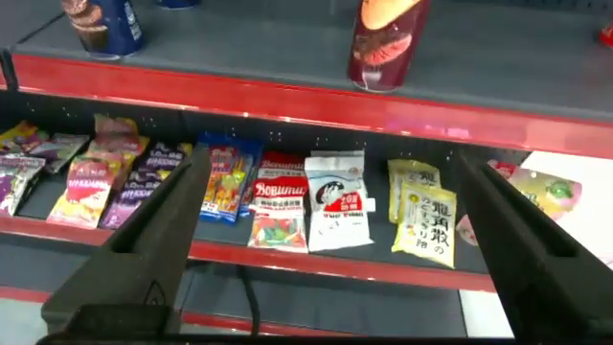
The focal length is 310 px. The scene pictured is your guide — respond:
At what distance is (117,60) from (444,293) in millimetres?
1073

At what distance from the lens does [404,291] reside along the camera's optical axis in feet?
3.36

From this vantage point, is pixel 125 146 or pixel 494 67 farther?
pixel 125 146

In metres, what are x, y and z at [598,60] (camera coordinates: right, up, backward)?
(0.401, 0.160, -0.432)

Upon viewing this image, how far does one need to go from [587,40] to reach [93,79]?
68.1cm

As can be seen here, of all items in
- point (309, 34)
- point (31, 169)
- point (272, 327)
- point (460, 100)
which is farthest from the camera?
point (272, 327)

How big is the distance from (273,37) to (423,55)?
0.645 feet

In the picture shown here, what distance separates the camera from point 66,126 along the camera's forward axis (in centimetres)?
87.2

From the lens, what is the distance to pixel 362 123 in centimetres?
35.4

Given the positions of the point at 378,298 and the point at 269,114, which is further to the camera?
the point at 378,298

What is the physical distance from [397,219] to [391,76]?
47.4 cm

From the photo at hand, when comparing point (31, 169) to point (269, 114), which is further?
point (31, 169)

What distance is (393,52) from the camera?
11.87 inches

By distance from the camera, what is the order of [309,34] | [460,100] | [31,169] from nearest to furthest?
[460,100] < [309,34] < [31,169]

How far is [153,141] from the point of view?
0.84 metres

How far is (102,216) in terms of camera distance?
709 millimetres

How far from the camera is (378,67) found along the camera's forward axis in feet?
1.04

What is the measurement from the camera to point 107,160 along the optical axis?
0.76m

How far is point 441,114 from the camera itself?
0.35 metres

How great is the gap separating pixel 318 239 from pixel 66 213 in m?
0.57

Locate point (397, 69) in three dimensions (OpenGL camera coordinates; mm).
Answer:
(92, 108, -316)

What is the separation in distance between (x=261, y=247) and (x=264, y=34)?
0.43 metres

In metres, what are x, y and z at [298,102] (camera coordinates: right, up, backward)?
(-0.009, 0.083, -0.351)
